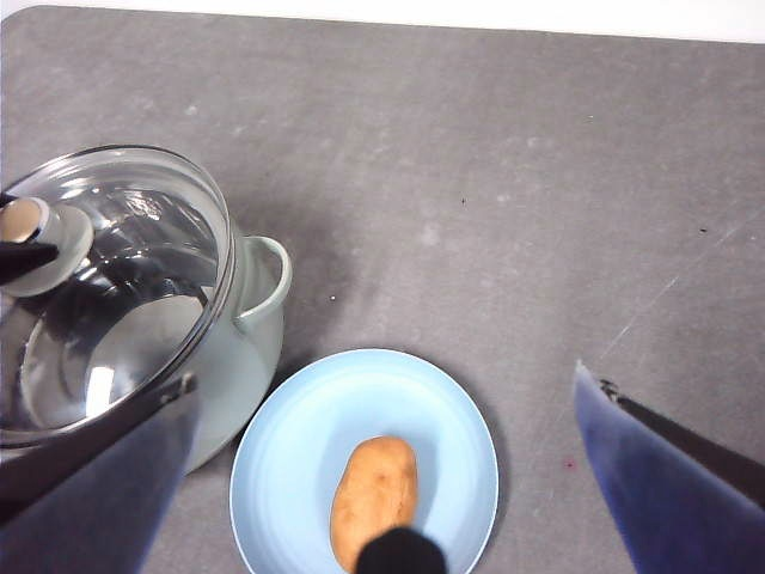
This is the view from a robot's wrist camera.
Q1. If the hand keeps moving straight where it points, how far until the fingertips are level with the potato, in inches?
A1. 6.7in

Q2. what sideways move puts the gripper in line with the lid, in inches?
A2. Left: 9.4in

Q3. Where does the plate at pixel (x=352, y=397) sit, left or right, with respect to the gripper?
A3. Left

Q4. Should the hand be moved left or right to match up with the potato?
A4. Left

Q5. Is moving up or moving down in the wrist cam view what aims the gripper at the plate?
A5. Down

Q6. find the forward offset of the lid from the fingertips along the tool axis
Give it in inches.
A6. 14.0in

